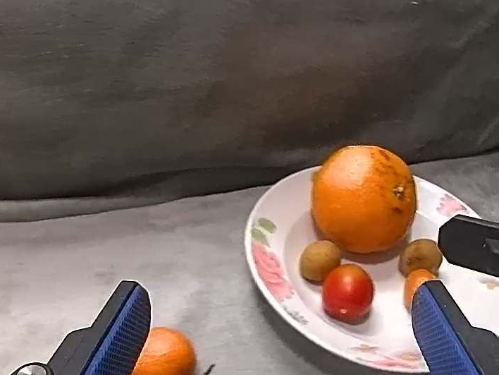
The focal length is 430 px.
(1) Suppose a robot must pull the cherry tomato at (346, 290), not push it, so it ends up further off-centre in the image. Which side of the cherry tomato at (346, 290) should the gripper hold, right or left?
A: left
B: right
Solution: B: right
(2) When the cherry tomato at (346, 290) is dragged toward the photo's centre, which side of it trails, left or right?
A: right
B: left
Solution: A: right
